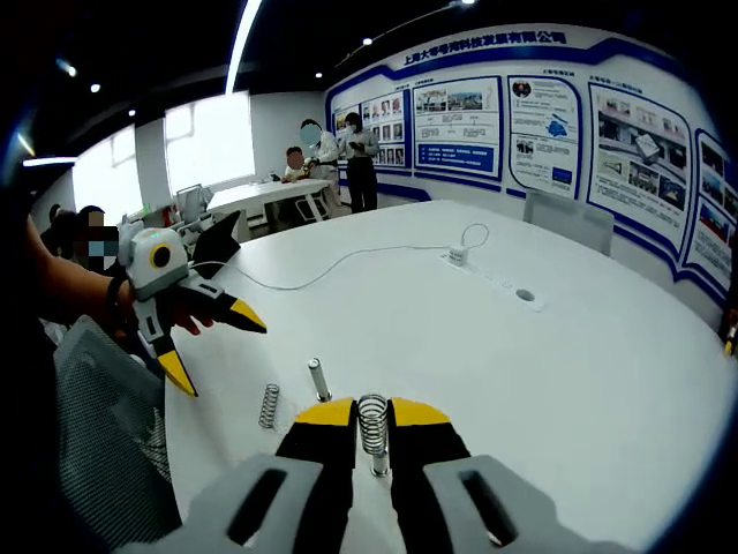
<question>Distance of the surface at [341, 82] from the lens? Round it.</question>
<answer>Depth: 317 cm.</answer>
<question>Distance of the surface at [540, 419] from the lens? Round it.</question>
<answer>Depth: 19 cm.</answer>
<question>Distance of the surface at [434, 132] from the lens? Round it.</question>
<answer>Depth: 228 cm.</answer>
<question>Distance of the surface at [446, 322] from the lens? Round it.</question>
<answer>Depth: 35 cm.</answer>
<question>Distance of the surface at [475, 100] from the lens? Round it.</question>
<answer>Depth: 169 cm.</answer>
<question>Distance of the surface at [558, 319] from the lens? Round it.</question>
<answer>Depth: 33 cm.</answer>
